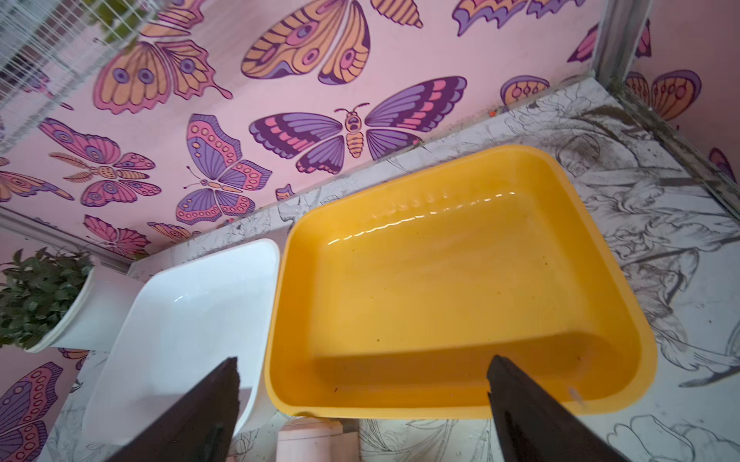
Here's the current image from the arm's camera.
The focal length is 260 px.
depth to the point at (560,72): 415 mm
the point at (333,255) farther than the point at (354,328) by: 74 mm
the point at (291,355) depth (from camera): 330 mm
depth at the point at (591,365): 232 mm
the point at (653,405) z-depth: 212 mm
